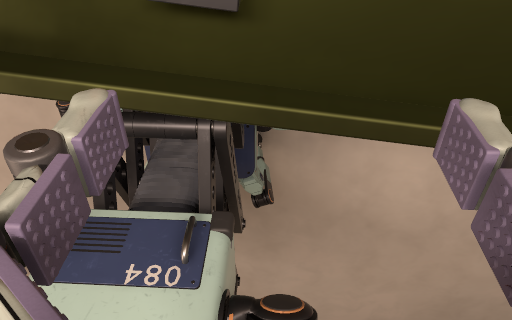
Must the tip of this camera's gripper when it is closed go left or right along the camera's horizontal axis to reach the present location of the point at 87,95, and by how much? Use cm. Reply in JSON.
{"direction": "left", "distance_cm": 6.0}

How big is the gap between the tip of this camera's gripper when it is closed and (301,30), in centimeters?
33.4

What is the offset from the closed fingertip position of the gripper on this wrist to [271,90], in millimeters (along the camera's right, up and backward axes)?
(10, 67, -337)

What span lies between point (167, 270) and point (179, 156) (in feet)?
1.16

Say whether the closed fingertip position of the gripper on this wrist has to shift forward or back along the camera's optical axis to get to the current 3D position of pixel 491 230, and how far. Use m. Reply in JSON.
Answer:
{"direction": "back", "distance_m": 0.035}

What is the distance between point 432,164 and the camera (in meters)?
1.49

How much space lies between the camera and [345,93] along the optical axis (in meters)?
0.49

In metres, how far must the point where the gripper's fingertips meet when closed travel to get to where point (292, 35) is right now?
0.34

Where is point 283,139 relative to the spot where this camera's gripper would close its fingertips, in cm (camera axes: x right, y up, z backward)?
(8.9, 5.9, -131.7)

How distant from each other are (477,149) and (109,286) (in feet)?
1.80

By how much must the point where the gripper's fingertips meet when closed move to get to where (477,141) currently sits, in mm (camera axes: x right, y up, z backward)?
(53, -8, 26)

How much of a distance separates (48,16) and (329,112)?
0.33 meters

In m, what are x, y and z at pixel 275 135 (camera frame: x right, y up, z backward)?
(0.069, 0.086, -1.447)

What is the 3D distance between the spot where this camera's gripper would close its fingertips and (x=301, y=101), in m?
0.33

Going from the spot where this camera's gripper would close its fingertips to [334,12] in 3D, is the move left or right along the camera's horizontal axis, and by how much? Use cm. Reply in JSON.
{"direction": "right", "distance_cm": 7.4}

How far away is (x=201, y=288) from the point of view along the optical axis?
1.838 feet

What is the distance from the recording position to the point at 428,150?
4.762 feet

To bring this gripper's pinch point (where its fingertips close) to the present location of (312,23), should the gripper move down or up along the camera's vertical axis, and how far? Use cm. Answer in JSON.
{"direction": "up", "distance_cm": 13.3}

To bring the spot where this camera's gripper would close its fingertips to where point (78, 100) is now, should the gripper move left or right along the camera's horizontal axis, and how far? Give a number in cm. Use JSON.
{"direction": "left", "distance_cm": 6.2}

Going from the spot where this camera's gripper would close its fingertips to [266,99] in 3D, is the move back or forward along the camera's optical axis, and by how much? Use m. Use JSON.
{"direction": "forward", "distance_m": 0.319}
